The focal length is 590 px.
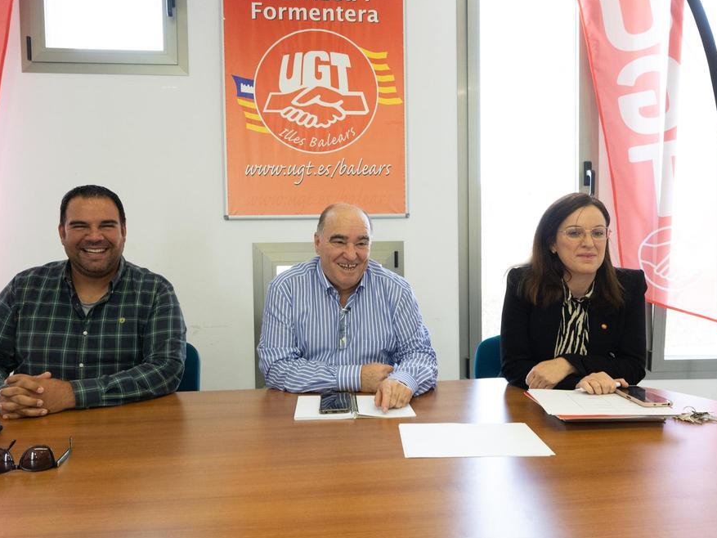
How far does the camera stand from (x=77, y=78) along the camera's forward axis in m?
2.86

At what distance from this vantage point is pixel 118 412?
1689mm

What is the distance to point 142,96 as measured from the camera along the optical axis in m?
2.89

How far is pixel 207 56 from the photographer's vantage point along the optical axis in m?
2.91

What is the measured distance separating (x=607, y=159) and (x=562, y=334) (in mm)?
1438

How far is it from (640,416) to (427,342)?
860 millimetres

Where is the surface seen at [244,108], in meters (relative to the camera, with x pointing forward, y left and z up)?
(2.93, 0.56, 0.79)

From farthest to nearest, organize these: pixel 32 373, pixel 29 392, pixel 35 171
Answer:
pixel 35 171
pixel 32 373
pixel 29 392

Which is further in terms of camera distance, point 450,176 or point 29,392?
point 450,176

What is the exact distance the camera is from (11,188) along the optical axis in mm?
2850

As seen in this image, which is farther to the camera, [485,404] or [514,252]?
[514,252]

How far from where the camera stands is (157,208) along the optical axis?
2.94m

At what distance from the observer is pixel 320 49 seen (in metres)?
2.96

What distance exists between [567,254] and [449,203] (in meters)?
1.04

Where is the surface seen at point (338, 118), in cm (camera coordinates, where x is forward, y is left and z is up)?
(299, 10, 76)

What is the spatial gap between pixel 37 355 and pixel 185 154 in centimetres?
126

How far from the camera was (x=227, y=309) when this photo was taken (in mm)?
3021

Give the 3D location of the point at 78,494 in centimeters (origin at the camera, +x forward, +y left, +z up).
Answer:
(113, 54, -43)

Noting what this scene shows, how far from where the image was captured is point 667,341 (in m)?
3.35

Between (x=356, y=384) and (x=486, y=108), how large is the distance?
1.91 metres

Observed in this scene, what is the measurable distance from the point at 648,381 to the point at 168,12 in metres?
3.17

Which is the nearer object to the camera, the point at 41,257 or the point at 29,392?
the point at 29,392

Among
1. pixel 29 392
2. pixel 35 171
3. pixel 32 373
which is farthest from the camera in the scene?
pixel 35 171
